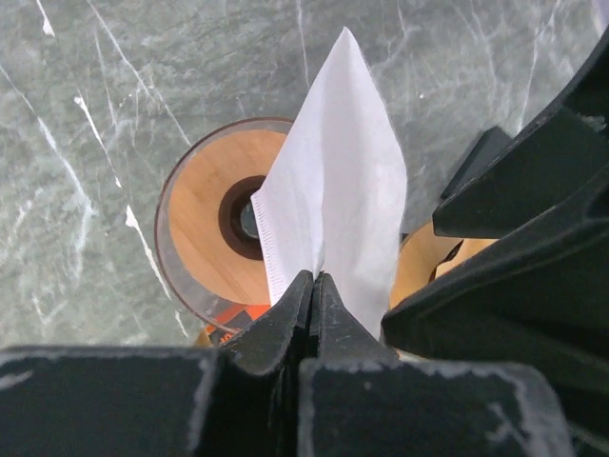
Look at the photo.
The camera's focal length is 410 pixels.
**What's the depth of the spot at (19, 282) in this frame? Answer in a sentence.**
From the lens, the spot at (19, 282) is about 396 mm away.

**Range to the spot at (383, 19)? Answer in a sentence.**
In camera coordinates, the spot at (383, 19) has a depth of 454 mm.

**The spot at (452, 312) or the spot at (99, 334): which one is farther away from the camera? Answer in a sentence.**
Of the pair the spot at (452, 312) and the spot at (99, 334), the one farther out is the spot at (99, 334).

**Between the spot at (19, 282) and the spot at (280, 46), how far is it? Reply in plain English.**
Straight-line distance, the spot at (280, 46) to the spot at (19, 282): 342 mm.

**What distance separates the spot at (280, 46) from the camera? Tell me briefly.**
The depth of the spot at (280, 46) is 437 mm.

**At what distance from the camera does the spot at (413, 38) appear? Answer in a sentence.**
The spot at (413, 38) lies at roughly 459 mm from the camera.

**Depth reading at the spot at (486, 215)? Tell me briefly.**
The depth of the spot at (486, 215) is 162 mm.

